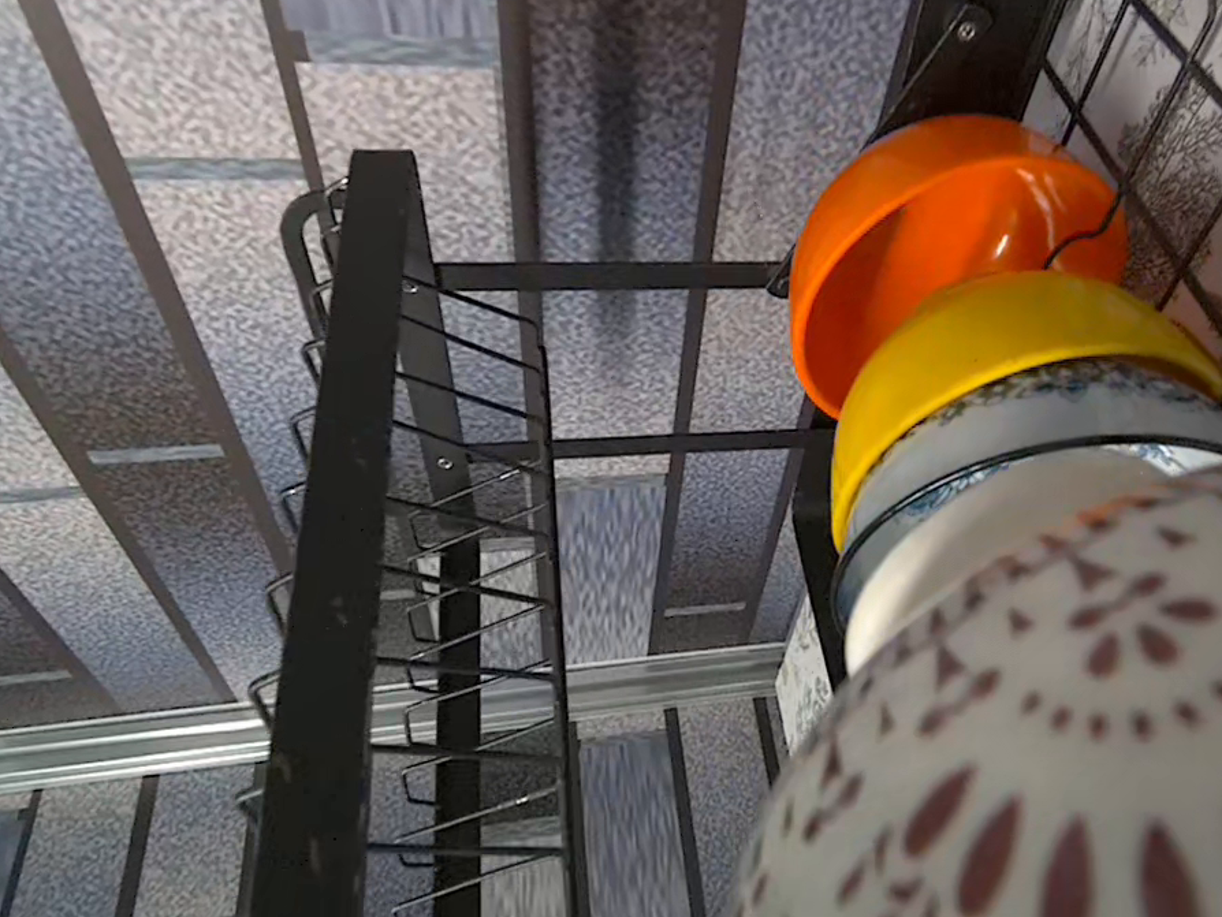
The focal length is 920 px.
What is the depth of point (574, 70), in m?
0.411
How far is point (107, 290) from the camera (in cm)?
45.7
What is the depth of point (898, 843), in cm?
6.5
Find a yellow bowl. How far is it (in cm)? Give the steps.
Pixel: (1009, 321)
Opposite edges: (834, 440), (1160, 313)
Size in pixels = √((1160 - 834)² + (440 - 313)²) = 350 px
Actual size ≈ 8.7 cm
Depth = focal length · actual size / size in pixels = 920 · 8.7 / 350 = 22.9 cm
